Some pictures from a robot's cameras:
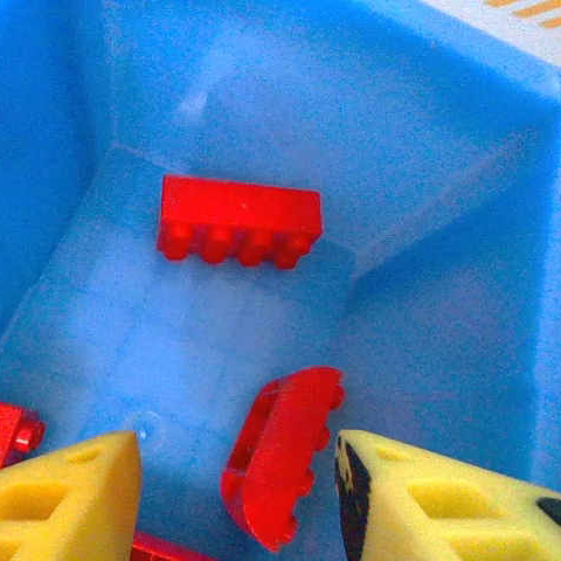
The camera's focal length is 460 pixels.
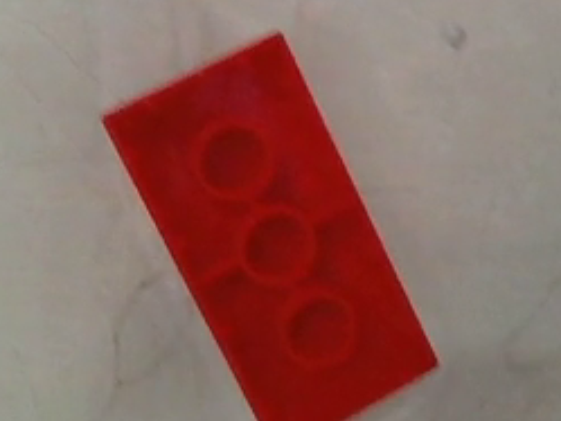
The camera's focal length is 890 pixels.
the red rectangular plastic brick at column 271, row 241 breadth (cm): 3
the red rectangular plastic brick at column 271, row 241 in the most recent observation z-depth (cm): 14
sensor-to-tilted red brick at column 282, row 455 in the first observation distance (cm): 15
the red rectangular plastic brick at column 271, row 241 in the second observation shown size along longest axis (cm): 6
